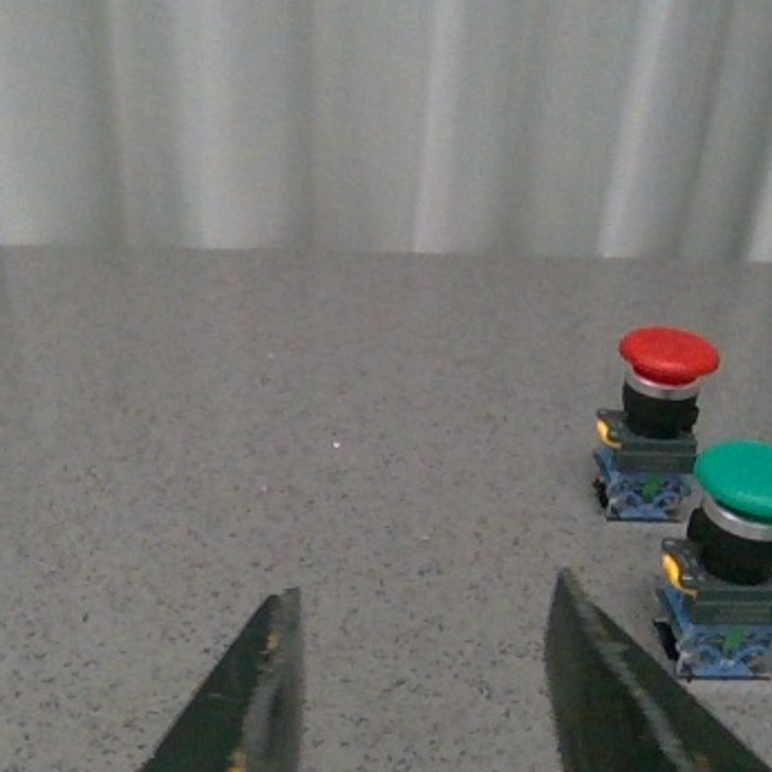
### Compute the distance from the fingertips to the green button at (764, 482). (in cm) A rough figure will do. Say it as you would aloud.
twenty centimetres

